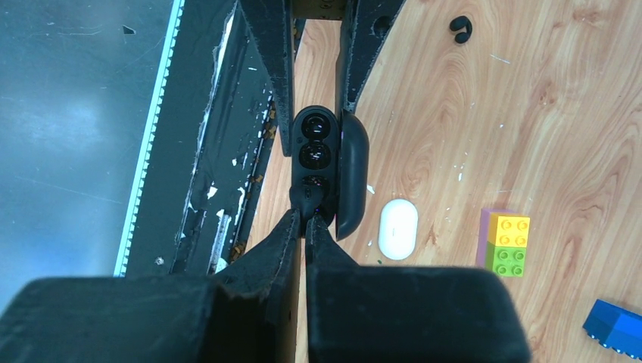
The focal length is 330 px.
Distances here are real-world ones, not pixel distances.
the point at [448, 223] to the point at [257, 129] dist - 0.241 m
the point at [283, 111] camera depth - 0.160 m
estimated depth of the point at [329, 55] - 0.350 m
